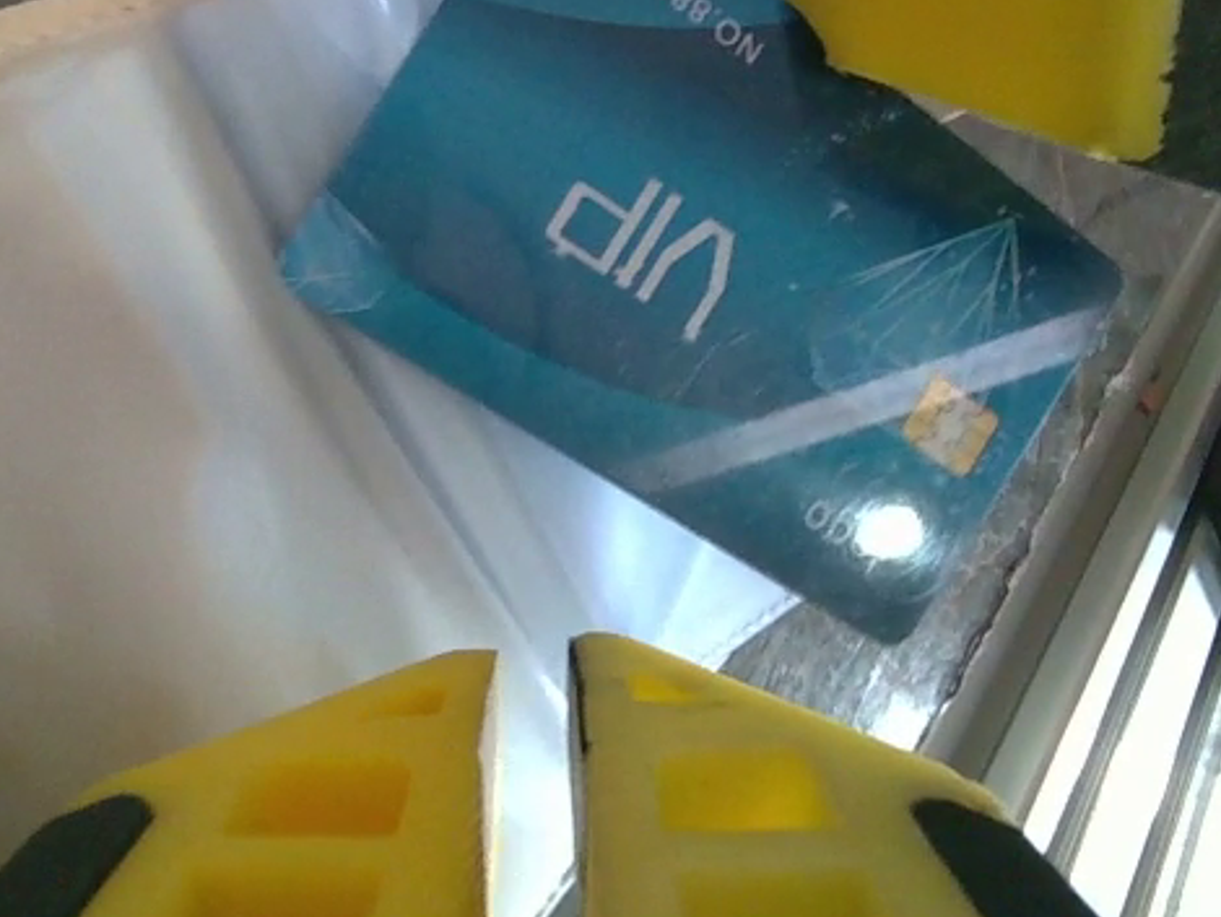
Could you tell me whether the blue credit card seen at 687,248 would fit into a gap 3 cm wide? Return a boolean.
False
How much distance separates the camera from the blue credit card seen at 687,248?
Roughly 10.9 cm.
